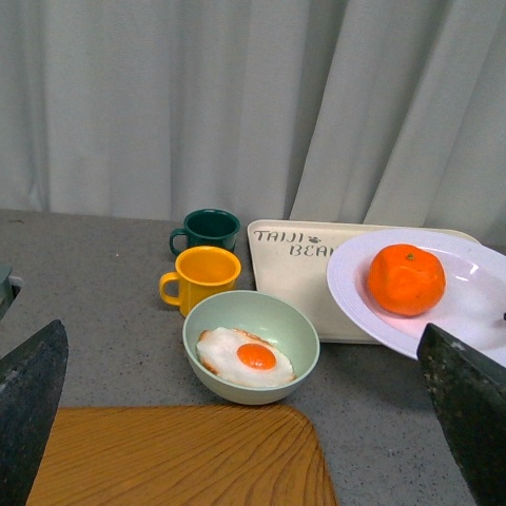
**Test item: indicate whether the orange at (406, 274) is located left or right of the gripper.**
Right.

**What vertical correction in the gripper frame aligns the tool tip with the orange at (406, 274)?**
Down 15.9 centimetres.

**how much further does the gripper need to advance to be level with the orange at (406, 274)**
28.1 centimetres.

